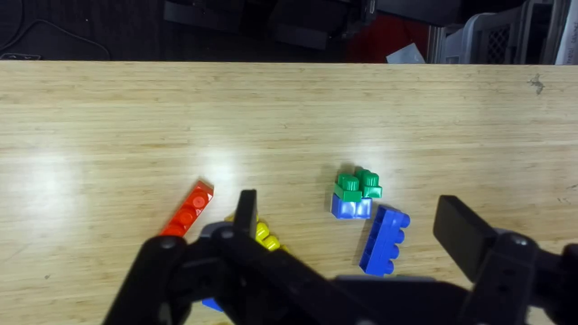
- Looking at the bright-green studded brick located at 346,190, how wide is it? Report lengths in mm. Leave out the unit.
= 44
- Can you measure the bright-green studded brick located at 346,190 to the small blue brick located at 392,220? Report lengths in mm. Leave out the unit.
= 120
